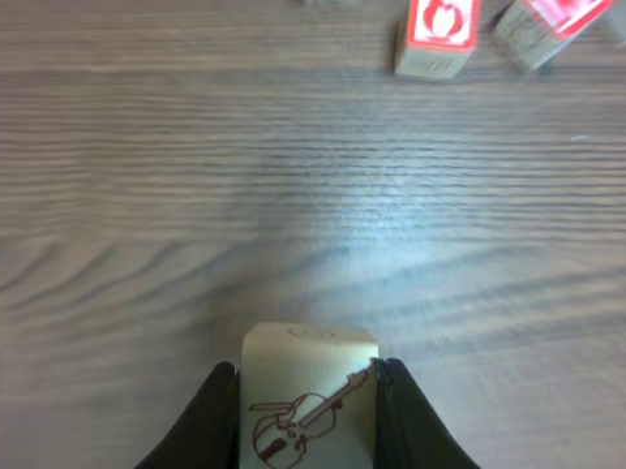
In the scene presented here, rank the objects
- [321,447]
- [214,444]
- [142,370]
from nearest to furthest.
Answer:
[214,444]
[321,447]
[142,370]

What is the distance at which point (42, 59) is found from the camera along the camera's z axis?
21.6cm

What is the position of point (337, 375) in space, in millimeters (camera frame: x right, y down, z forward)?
(5, 30, 90)

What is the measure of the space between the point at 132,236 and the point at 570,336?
0.721 feet

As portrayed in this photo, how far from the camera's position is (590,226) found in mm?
210

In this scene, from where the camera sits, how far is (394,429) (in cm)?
7.2

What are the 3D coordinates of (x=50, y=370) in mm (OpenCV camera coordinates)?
(-130, 67, 204)

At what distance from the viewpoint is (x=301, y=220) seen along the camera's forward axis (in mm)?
209

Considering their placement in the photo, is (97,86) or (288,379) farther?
(97,86)

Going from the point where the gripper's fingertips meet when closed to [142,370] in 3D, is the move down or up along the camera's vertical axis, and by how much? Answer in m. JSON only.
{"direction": "down", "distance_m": 0.033}

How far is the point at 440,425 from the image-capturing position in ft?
0.221

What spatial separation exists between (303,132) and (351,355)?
0.476 feet

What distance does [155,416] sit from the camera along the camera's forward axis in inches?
7.97

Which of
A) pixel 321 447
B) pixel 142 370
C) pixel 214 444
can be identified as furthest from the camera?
pixel 142 370

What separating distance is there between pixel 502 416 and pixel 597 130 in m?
0.148

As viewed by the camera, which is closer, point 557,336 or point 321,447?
point 321,447

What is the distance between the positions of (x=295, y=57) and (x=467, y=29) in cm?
8.2

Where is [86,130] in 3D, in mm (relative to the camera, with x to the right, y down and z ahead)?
(-116, -53, 212)

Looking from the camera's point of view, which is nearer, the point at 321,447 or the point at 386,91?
the point at 321,447

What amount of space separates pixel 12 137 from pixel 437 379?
0.807ft

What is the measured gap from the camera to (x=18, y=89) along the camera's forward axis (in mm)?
214

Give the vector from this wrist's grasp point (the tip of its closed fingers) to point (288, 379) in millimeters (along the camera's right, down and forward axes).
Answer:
(-2, -3, -5)

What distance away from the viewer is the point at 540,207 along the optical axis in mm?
211

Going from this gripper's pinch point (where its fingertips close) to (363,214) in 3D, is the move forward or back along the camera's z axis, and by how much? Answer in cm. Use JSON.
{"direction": "forward", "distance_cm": 11.5}

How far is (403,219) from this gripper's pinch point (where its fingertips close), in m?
0.131

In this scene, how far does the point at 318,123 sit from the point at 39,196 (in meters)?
0.146

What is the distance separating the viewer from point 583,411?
20.4cm
